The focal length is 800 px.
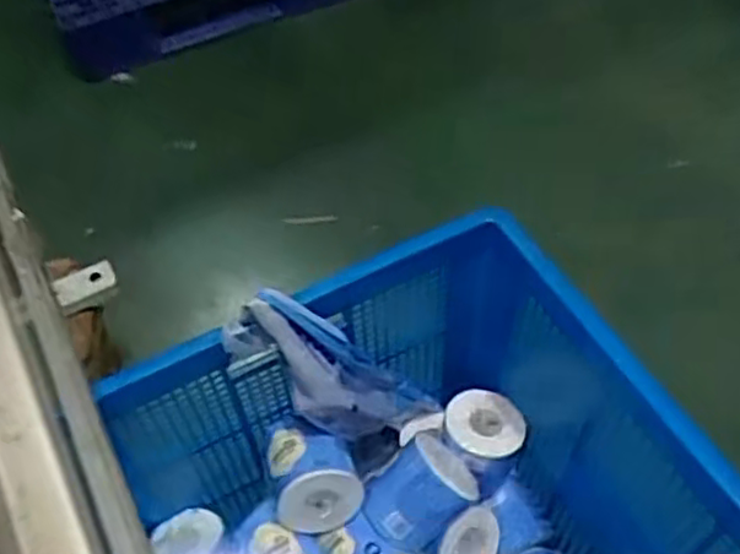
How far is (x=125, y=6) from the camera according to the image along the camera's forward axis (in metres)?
1.717

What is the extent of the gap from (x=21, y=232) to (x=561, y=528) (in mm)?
796

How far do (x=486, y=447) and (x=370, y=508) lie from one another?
0.172 m

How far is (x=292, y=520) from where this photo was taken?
0.953 m

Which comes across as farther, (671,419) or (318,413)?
(318,413)

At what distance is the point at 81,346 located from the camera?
1126 mm

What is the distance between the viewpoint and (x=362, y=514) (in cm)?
98.8

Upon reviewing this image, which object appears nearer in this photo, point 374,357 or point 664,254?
point 374,357

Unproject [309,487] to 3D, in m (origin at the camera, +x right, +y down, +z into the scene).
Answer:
(-0.071, 0.246, 0.933)

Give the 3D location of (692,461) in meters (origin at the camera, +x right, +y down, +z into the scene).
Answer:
(0.297, 0.170, 0.753)

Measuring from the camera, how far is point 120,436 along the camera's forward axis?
86.0 cm

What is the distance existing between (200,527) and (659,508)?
1.804ft

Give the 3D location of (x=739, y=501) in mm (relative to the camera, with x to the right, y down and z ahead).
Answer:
(322, 197, 715)

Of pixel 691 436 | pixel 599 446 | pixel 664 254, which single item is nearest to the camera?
pixel 691 436

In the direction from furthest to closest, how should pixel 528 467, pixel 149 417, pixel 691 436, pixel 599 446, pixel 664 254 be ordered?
pixel 664 254 > pixel 528 467 > pixel 599 446 > pixel 149 417 > pixel 691 436

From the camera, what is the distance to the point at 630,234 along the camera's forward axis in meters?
1.570

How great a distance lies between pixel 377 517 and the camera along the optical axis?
988mm

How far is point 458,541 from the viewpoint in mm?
1035

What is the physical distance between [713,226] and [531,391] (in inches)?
30.84

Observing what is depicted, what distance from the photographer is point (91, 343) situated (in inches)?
45.23

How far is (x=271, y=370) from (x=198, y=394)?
0.280 ft

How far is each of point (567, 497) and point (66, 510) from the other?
2.481 feet

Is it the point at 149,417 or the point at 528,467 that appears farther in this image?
the point at 528,467
